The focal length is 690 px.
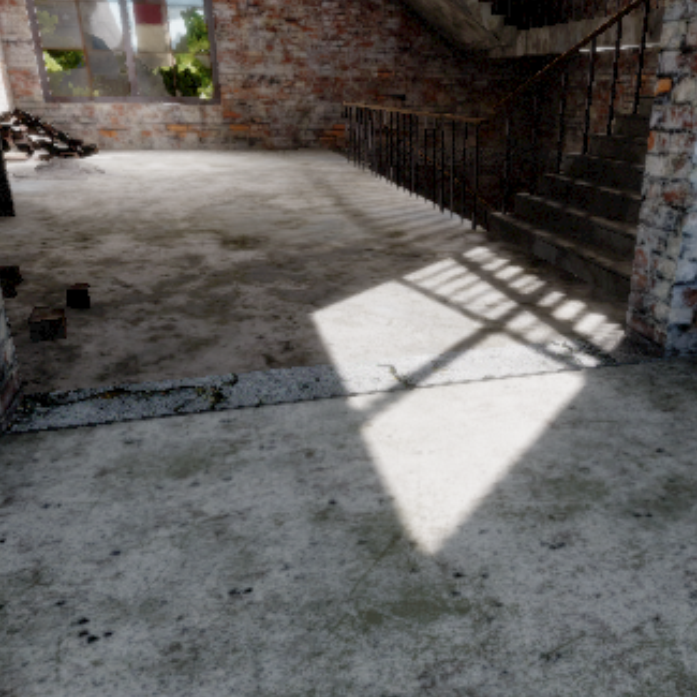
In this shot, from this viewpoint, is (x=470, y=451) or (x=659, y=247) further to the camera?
(x=659, y=247)

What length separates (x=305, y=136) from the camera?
12111 mm

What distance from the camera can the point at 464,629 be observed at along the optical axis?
1.38 m

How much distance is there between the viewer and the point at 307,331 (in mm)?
3131

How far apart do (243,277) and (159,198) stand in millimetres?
3232

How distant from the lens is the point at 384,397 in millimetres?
2460

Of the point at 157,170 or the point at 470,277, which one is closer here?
the point at 470,277

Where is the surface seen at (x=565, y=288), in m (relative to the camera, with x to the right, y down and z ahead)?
(1.22, -0.33, 3.69)

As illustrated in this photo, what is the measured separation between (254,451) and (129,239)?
11.1 feet

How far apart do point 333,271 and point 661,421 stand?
7.74ft

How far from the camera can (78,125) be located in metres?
11.5

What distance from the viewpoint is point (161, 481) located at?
200cm

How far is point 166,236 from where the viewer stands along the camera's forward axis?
203 inches

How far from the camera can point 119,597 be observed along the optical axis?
5.10 ft

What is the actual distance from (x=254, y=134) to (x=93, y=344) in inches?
378

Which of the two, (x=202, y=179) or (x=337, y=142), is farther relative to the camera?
(x=337, y=142)

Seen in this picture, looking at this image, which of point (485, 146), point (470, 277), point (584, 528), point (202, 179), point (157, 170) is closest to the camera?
point (584, 528)

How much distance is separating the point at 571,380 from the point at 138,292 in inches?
91.9

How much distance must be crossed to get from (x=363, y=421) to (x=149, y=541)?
801 mm

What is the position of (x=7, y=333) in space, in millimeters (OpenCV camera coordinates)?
(-1107, -45, 2464)

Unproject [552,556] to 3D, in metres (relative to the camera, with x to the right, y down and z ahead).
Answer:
(0.49, 0.50, 1.57)

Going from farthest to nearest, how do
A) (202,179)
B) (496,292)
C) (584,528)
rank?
(202,179)
(496,292)
(584,528)

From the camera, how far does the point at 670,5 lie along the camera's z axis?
2.47 metres
